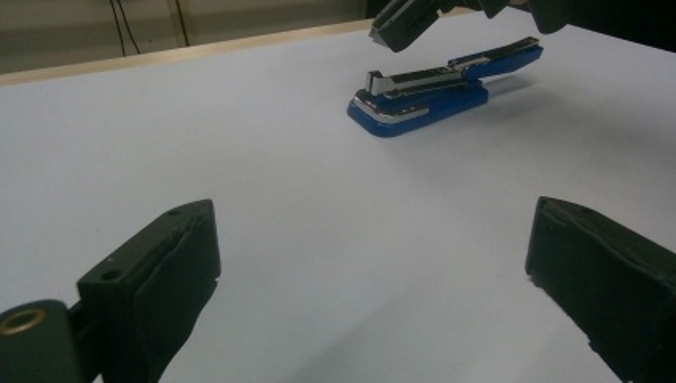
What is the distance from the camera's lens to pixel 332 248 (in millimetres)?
191

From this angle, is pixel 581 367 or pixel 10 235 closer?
pixel 581 367

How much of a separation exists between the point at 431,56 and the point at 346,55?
0.101 m

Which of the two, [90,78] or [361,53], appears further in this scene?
[361,53]

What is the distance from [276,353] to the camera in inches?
5.80

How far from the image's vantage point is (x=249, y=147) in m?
0.257

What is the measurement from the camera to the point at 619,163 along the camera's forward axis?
10.37 inches

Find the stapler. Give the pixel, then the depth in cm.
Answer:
(434, 86), 29.5 cm

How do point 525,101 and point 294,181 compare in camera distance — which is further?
point 525,101

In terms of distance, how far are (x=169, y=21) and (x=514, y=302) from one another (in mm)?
1475

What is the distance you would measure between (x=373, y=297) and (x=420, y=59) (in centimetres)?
31.7

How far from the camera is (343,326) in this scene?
0.157 meters

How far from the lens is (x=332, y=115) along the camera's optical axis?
29.7 centimetres

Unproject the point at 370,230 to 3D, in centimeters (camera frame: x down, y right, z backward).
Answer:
(2.3, 1.9, -20.2)

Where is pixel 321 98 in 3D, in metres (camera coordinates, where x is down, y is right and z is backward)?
(-0.087, -0.016, -0.321)

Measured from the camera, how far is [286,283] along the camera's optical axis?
173 millimetres

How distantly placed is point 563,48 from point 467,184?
34.6 centimetres

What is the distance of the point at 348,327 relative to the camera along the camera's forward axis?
0.157 m
